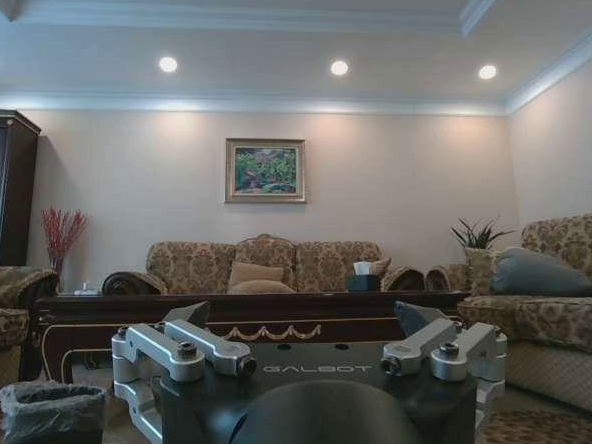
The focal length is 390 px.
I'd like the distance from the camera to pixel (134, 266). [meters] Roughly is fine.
~3.6 m
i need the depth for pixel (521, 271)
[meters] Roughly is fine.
~2.2 m
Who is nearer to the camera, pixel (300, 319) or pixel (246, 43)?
Pixel (300, 319)
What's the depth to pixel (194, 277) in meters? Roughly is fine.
~3.3 m
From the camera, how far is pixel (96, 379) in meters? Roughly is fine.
~2.3 m
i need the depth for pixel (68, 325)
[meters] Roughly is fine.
~1.5 m
